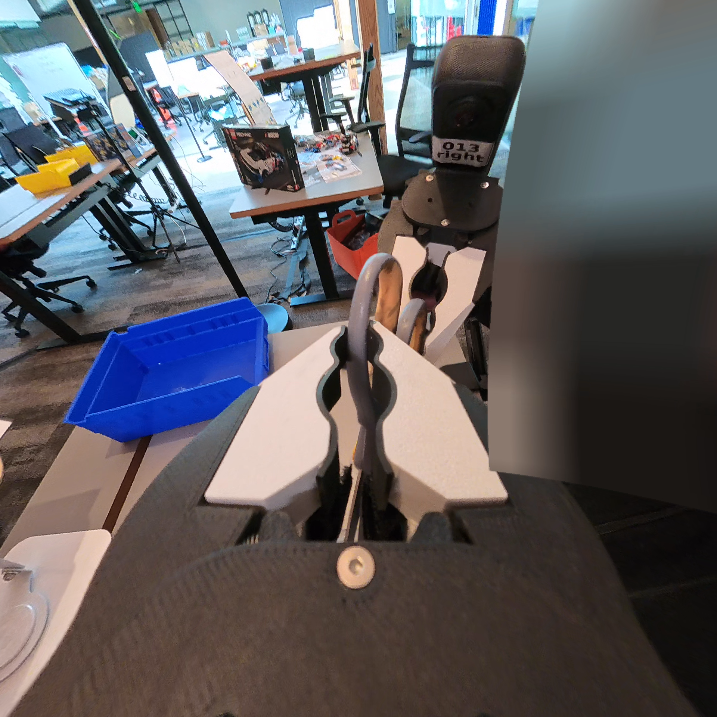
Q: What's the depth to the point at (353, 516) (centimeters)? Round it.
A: 26 cm
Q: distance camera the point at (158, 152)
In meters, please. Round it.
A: 1.13 m
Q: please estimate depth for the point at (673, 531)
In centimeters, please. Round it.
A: 23 cm
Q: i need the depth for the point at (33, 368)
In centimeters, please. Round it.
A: 199 cm
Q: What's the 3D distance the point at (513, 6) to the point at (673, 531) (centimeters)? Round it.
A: 432 cm
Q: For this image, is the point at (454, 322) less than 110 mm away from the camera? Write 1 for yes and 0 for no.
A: 0
